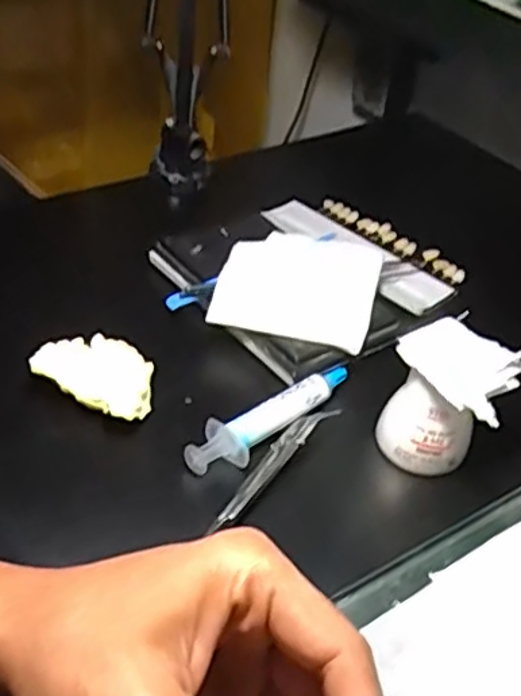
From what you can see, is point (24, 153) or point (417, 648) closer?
point (417, 648)

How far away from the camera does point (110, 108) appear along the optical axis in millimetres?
885

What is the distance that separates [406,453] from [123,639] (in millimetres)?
227

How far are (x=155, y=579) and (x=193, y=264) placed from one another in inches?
12.46

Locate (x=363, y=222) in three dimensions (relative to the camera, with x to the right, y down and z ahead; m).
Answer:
(0.079, -0.095, 0.593)

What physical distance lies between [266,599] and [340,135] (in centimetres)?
58.2

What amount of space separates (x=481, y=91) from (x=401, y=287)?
0.318m

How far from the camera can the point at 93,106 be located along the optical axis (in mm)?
875

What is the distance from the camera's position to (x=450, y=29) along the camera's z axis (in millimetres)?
721

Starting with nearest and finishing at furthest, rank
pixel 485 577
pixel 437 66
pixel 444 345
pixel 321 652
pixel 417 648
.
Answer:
pixel 321 652, pixel 417 648, pixel 485 577, pixel 444 345, pixel 437 66

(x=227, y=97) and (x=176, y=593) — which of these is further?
(x=227, y=97)

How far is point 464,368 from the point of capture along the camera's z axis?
14.71 inches

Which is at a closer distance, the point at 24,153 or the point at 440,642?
the point at 440,642

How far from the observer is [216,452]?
0.385m

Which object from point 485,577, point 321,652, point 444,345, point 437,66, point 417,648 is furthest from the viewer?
point 437,66

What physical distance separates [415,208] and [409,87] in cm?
12.9

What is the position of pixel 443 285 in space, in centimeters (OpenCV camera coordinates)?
(13.0, -4.3, 54.6)

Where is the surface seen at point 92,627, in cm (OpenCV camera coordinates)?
(-4.8, 8.0, 20.9)

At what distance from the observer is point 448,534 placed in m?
0.371

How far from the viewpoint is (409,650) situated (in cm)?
30.8

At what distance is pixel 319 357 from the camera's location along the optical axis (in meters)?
0.448

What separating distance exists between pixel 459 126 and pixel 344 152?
5.09 inches

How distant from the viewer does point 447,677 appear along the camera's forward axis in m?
0.301
